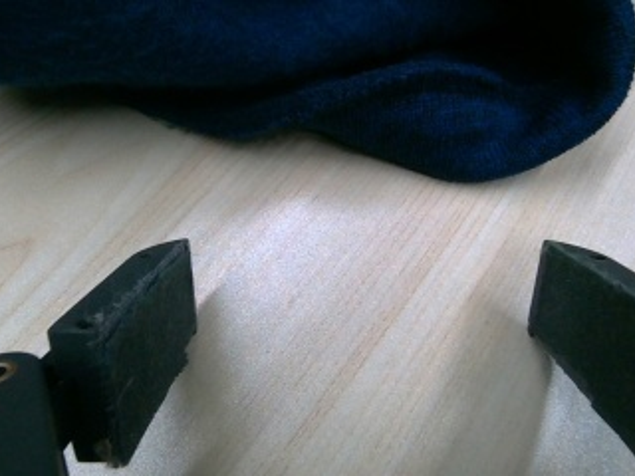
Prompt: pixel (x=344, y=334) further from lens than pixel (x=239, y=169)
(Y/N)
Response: N

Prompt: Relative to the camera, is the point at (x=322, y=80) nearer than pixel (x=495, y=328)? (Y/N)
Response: N

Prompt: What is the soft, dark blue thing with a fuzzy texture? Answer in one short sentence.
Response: It is a piece of cloth, possibly a towel.

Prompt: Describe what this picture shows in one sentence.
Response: Two dark gripper fingers are held open over a pale wood-grain surface, with a dark blue piece of fabric lying at the top of the view.

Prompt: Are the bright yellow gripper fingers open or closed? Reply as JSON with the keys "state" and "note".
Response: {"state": "open", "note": "The gripper fingers are black, not bright yellow."}

